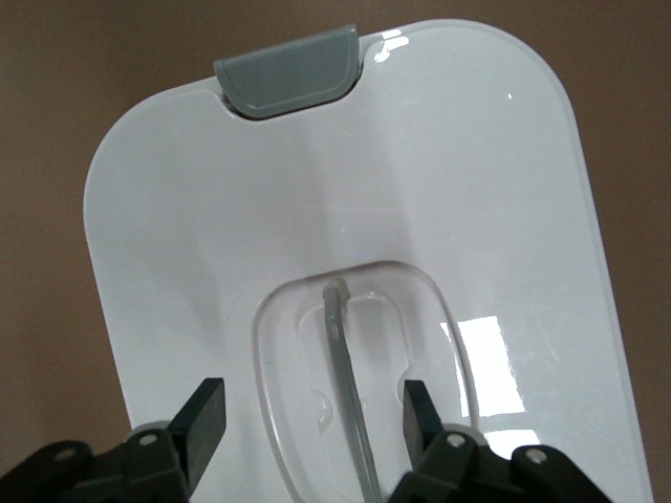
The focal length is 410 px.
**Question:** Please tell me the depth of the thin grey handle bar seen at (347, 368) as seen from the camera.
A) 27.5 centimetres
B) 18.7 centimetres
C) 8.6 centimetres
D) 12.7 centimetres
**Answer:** B)

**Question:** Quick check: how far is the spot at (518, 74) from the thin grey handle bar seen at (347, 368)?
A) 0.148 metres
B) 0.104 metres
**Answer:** A)

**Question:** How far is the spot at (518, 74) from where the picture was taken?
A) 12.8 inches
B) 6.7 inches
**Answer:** B)

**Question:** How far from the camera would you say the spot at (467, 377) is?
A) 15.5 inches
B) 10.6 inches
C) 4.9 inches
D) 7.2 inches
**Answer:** D)

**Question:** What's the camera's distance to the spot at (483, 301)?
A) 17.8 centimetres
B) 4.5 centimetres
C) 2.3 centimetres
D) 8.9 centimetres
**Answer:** A)

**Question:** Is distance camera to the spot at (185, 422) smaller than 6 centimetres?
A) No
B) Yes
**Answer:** A)

